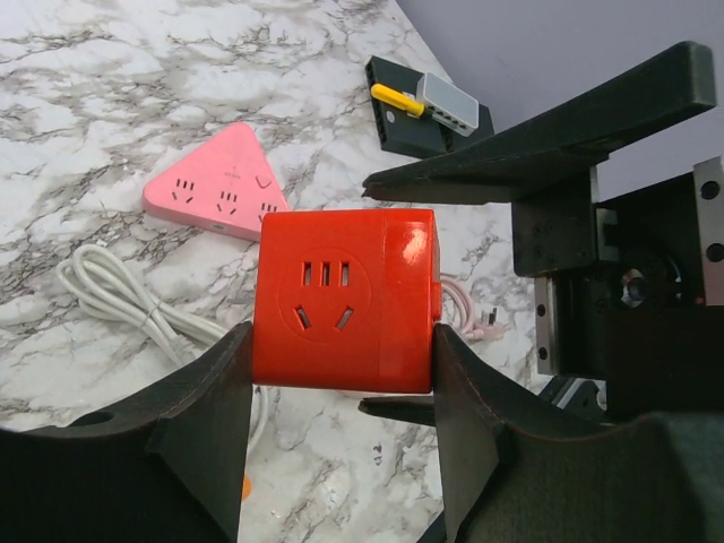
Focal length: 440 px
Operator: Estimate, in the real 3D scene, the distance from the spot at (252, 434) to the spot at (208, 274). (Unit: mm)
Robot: approx. 160 millimeters
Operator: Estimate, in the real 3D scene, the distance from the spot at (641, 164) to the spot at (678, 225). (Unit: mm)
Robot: approx. 620 millimeters
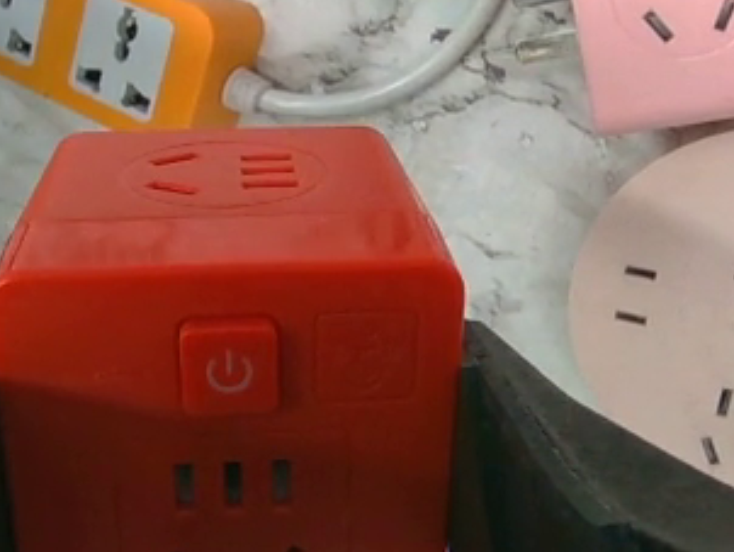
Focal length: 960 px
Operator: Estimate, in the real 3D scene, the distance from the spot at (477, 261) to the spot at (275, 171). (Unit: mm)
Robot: approx. 169 millimeters
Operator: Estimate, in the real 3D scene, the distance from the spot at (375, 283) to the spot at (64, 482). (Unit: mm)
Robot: approx. 46 millimeters
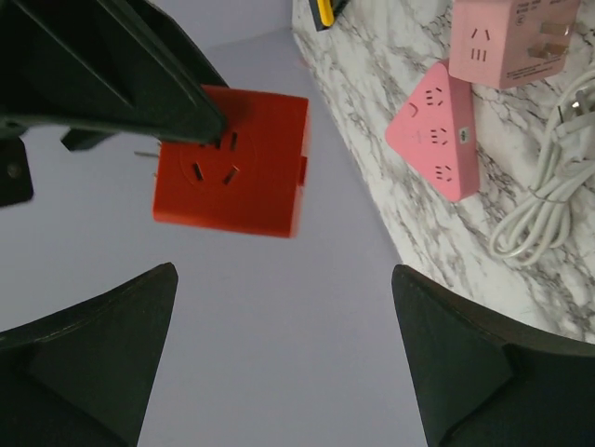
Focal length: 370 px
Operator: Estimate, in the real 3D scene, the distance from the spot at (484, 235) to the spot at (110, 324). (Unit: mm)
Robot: approx. 428 millimeters
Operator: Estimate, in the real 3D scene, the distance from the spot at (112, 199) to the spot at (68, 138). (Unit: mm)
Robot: approx. 536 millimeters
